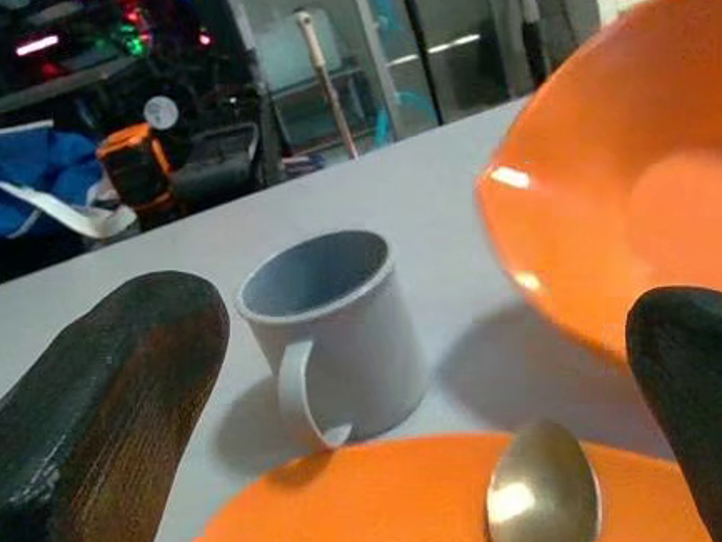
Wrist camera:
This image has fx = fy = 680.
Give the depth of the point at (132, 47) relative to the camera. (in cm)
Close to 111.0 centimetres.
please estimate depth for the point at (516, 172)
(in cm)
Looks like 34.6 centimetres.
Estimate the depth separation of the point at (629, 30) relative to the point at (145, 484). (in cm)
About 26.4 centimetres.
